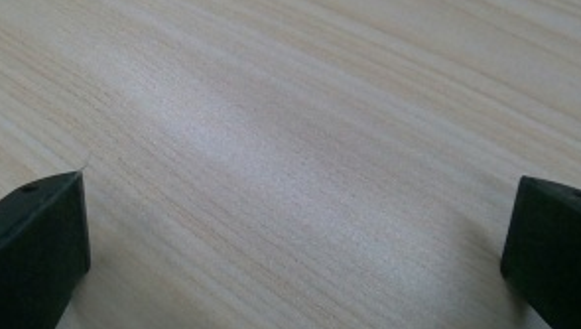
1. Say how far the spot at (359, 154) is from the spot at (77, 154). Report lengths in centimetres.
Approx. 7.2 centimetres
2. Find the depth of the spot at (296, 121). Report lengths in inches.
Approx. 4.5 inches
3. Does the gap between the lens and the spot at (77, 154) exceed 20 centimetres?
No
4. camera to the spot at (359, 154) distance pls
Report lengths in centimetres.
Approx. 11.2 centimetres
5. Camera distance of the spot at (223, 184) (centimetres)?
Approx. 10.5 centimetres
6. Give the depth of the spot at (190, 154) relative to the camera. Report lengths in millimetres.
Approx. 108 millimetres
